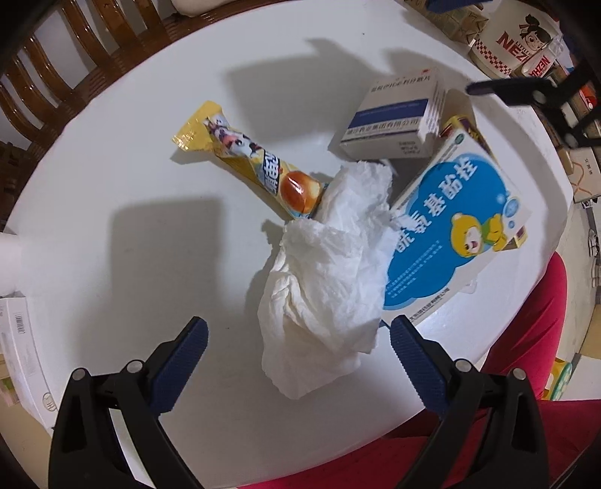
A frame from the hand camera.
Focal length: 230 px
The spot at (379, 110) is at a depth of 13 cm.
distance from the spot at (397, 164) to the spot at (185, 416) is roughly 26 cm
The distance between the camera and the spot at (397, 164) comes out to 15 cm.
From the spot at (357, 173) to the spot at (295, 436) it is 19 cm.
